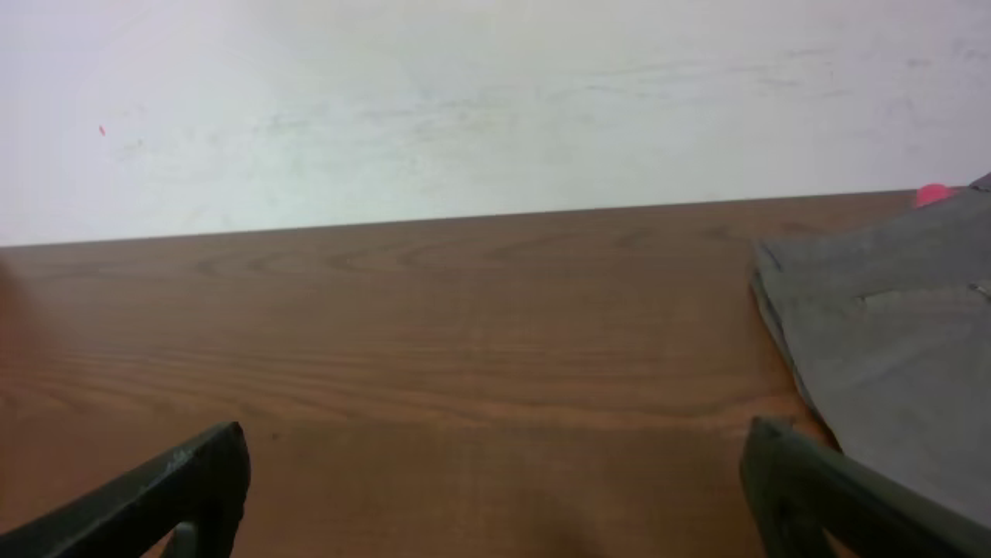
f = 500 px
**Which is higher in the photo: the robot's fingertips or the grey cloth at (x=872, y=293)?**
the grey cloth at (x=872, y=293)

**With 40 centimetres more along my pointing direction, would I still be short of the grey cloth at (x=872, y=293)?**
no

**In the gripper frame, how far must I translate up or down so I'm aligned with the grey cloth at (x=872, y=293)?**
8.7 centimetres down

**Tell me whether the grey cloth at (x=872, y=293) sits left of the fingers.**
no

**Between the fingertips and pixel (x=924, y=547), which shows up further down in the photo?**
pixel (x=924, y=547)

